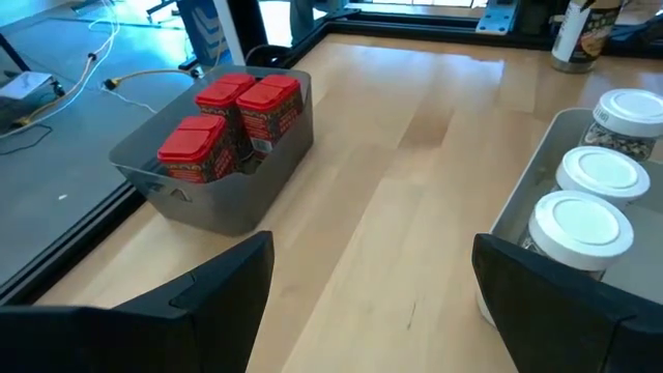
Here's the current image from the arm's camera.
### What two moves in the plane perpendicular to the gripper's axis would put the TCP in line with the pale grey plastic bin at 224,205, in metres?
left 0.109 m / down 0.060 m

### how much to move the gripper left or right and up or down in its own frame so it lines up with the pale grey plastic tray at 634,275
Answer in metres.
right 0.229 m / down 0.099 m

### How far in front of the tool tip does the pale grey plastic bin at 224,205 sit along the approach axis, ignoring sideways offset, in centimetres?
18.0 cm

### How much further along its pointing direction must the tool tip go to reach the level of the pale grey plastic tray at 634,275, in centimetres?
13.0 cm

